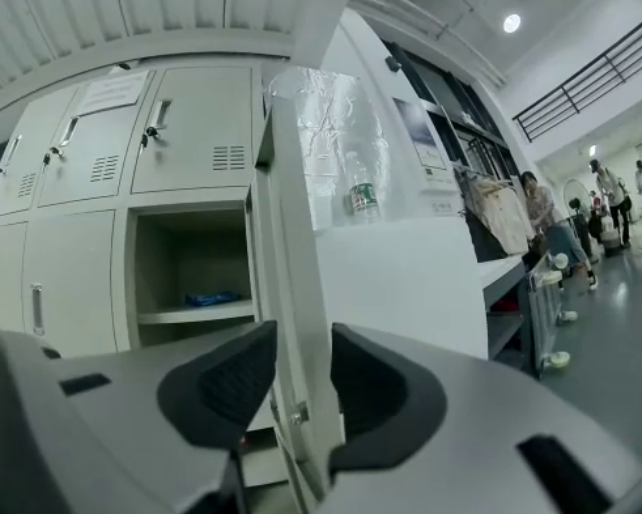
Tell me how much more distant the spot at (364,89) is than the spot at (311,262). Give it in m. Just the number.
Answer:
0.483
Measure how much further back the spot at (433,63) is relative to the spot at (246,355). Give it in m. Just the number.
Answer:
2.481
Relative to the spot at (179,143), how far back does the spot at (475,268) sit, in m? Just the number.
Answer:
0.158
Estimate the camera's range to the spot at (462,92). Give it in m. Just the number.
Answer:
2.671
The spot at (433,63) to the spot at (364,89), how far, in m? Just the number.
Answer:
4.248
What is the Euclidean distance between the spot at (246,355) and the spot at (475,268), in m? Just the number.
Answer:
0.608
